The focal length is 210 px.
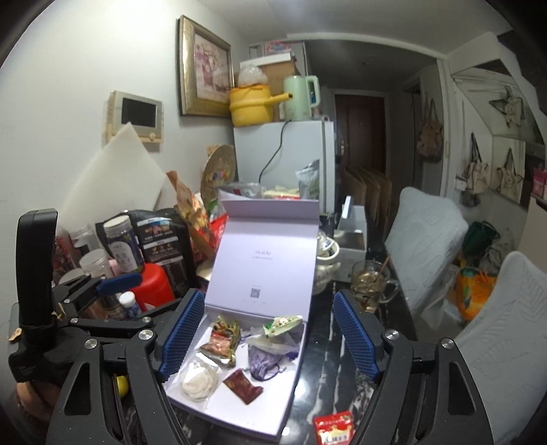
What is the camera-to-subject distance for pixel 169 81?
0.583 meters

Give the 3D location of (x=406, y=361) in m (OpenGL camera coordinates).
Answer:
(0.057, -0.054, -0.062)

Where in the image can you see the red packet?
(333, 432)

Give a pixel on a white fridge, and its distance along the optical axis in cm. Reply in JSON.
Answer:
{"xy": [283, 164], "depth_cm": 100.3}

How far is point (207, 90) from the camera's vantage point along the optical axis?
2.514ft

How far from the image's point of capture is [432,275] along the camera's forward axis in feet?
1.556

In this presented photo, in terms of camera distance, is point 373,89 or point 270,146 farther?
point 373,89

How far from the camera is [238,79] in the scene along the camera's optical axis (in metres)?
0.821

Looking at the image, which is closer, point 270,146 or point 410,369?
point 410,369

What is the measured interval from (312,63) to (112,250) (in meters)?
2.551

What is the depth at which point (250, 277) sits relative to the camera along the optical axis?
430mm

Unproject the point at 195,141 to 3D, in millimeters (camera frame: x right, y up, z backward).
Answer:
(-322, 401, -819)

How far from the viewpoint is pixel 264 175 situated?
1.055 m

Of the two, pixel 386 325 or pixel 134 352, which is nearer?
pixel 134 352

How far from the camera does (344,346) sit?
1.188 feet

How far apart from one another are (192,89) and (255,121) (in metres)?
0.358

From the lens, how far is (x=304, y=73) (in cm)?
128.4

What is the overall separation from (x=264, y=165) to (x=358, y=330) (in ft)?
3.353

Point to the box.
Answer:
(239, 416)

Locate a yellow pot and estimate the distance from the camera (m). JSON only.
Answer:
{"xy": [251, 106], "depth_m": 0.875}

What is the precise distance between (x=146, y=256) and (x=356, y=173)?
1.355m
